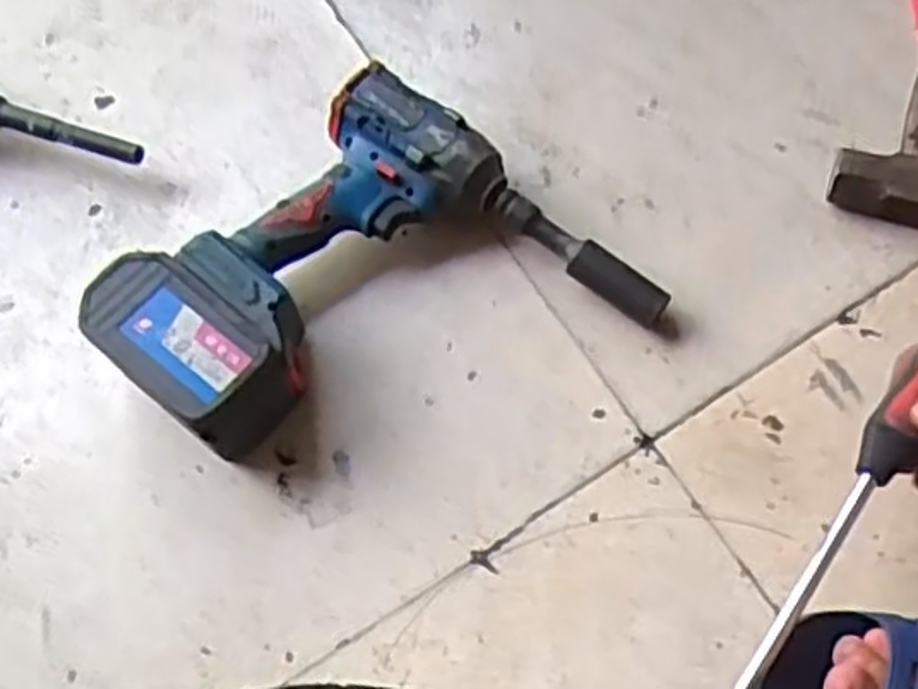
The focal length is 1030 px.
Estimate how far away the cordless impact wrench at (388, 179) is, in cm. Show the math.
Opposite edges: (169, 415), (501, 156)
Real size across the view ≈ 25.9 cm
Size in the image = √((501 − 169)² + (415 − 156)²) = 421 px
Distance from the camera = focal length × real size / size in the image = 1030 × 25.9 / 421 = 63.4 cm
